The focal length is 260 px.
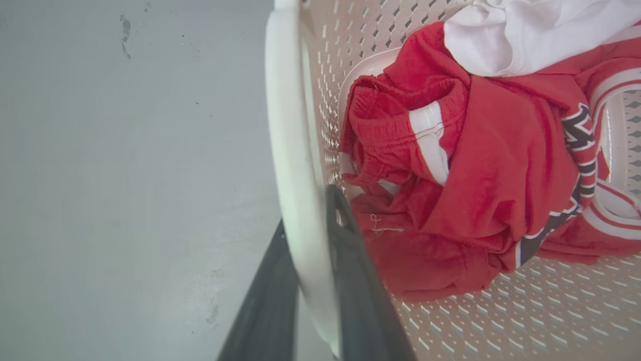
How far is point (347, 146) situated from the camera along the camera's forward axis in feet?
0.707

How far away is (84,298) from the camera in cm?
27.0

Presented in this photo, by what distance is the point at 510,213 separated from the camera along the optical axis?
0.153 meters

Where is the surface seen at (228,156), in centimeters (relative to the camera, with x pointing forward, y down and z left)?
(24.7, -2.3, 8.6)

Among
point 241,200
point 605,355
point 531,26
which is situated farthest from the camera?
point 241,200

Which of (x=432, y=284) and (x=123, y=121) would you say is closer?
(x=432, y=284)

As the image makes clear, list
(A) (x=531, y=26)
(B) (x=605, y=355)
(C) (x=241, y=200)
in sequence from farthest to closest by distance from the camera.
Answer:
(C) (x=241, y=200), (A) (x=531, y=26), (B) (x=605, y=355)

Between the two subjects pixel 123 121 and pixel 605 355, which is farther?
pixel 123 121

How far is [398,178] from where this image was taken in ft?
0.656

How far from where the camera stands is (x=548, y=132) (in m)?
0.165

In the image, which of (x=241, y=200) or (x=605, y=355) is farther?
(x=241, y=200)

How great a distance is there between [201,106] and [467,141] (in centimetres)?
22.7

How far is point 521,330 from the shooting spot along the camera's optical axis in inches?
5.97

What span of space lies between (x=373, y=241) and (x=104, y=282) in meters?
0.277

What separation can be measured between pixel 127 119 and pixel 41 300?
0.728ft

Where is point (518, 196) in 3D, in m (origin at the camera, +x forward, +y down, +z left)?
(0.149, 0.010, -0.116)

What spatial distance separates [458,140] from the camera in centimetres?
16.3

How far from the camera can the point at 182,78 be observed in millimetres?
250

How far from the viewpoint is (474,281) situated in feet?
0.601

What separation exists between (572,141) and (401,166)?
4.64 inches

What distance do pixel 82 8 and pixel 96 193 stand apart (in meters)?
0.195

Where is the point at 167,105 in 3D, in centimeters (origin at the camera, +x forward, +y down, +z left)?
(25.3, -7.4, 14.8)

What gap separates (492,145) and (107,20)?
36.8 cm
